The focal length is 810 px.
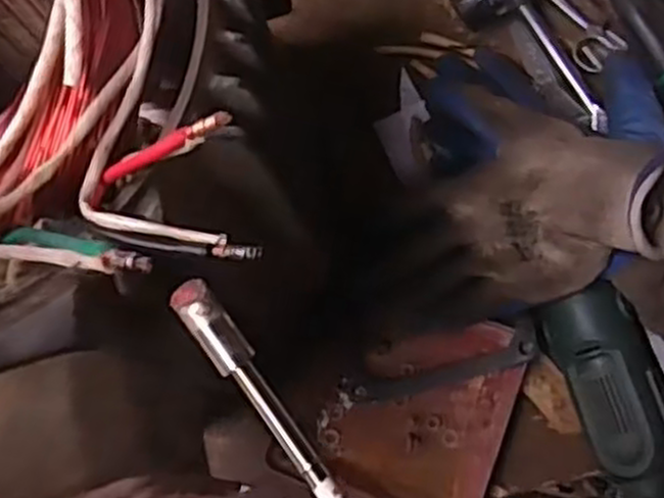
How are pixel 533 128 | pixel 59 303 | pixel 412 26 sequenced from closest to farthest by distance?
pixel 59 303 → pixel 533 128 → pixel 412 26

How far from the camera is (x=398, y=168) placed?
0.544m

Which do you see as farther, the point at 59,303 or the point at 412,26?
the point at 412,26

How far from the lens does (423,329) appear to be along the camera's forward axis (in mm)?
493

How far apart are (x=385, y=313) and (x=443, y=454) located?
88 mm

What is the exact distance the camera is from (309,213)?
1.710 ft

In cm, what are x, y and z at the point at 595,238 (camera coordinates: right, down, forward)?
(14.0, -0.6, 42.0)

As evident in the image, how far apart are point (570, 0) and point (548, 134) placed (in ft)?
0.474

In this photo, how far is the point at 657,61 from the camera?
479 mm

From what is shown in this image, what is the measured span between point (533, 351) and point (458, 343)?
4.5 cm

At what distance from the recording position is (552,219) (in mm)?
440

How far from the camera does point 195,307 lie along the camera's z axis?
0.687 feet

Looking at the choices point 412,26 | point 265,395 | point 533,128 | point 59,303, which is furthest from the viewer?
point 412,26

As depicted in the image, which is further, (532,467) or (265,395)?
(532,467)

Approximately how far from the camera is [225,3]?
0.297m

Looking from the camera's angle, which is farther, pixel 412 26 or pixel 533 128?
pixel 412 26

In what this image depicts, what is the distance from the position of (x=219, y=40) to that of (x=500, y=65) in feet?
0.971

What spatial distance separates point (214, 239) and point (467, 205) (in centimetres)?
24.3

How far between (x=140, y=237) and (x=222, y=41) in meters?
0.085

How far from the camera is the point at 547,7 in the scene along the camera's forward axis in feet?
1.802

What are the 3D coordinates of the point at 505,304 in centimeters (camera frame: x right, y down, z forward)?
(9.9, 3.1, 46.1)

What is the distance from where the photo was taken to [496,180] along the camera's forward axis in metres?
0.462

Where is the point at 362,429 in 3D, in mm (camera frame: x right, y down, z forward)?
(19, 105, 497)
